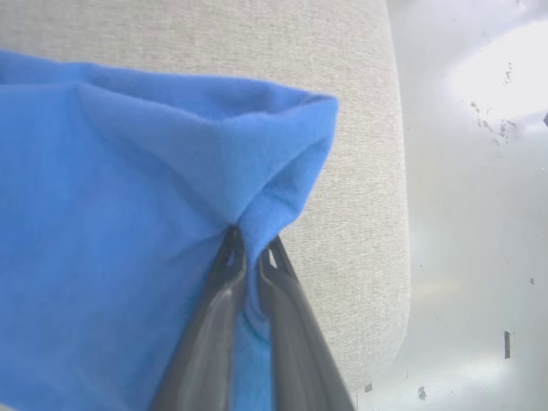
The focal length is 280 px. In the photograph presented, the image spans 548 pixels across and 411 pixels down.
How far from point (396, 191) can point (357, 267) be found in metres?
0.073

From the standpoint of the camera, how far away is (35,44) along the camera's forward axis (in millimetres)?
135

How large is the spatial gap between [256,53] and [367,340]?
22.6 centimetres

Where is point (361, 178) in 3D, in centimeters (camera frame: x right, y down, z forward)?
(6.6, -2.1, 22.5)

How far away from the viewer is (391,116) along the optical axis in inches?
9.52

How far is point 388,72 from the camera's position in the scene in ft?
0.806

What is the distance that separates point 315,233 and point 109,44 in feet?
0.579

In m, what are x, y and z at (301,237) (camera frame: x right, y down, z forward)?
(0.019, 0.022, 0.198)

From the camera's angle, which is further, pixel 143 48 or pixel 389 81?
pixel 389 81

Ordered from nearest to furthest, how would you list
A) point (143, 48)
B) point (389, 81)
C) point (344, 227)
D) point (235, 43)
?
1. point (143, 48)
2. point (235, 43)
3. point (344, 227)
4. point (389, 81)

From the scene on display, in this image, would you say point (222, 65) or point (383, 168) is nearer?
point (222, 65)

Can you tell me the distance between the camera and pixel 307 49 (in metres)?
0.211

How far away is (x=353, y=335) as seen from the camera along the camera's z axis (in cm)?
21.5

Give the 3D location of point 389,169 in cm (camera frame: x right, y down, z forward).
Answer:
(9.3, -2.9, 24.0)

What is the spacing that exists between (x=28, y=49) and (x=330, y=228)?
8.46 inches

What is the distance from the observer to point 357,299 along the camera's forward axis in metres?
0.219

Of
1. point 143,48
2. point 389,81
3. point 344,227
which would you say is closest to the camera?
point 143,48

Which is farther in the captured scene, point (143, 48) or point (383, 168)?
point (383, 168)

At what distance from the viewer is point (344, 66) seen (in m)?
0.226

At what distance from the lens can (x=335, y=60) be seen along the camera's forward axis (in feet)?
0.730

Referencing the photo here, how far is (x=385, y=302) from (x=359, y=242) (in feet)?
0.179

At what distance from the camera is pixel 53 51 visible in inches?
5.45

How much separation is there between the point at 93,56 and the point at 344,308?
232 millimetres
